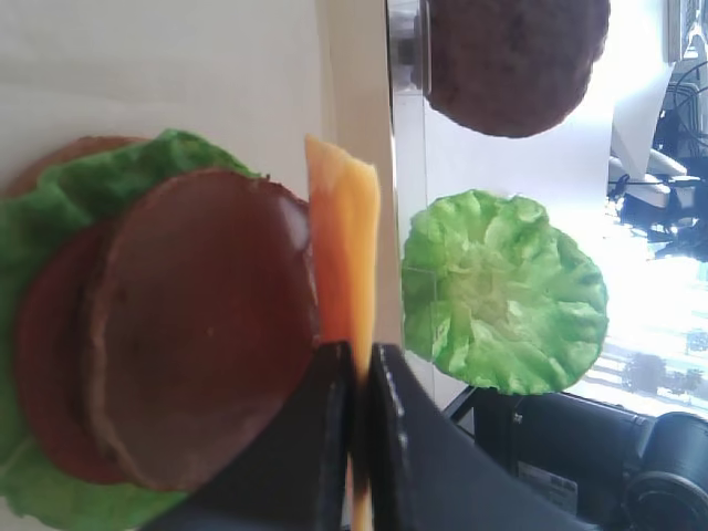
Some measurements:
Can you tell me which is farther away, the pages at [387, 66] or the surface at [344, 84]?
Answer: No pages in view
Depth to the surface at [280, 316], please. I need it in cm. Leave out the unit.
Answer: 17.0
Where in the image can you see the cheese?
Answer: [344, 243]
